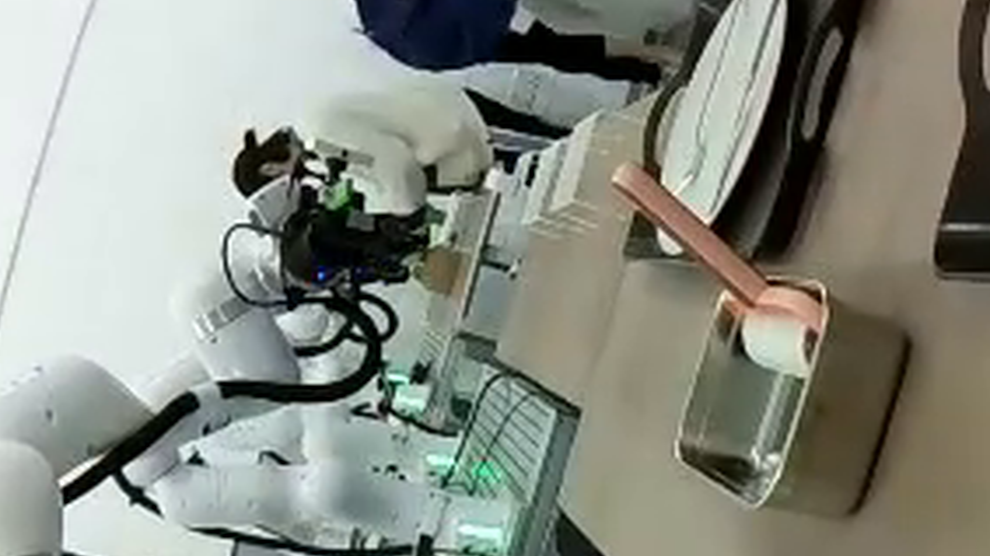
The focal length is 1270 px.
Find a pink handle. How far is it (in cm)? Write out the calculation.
Location: (631, 180)
Endpoints: (618, 168), (761, 296)
Size in the image = sqrt((761 - 618)^2 + (296 - 168)^2) = 192 px
Real size ≈ 10.8 cm
Distance from the camera = focal length * real size / size in the image = 1270 * 10.8 / 192 = 71.4 cm
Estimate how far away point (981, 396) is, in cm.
58.6
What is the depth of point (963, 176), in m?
0.64
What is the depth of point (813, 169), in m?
0.88
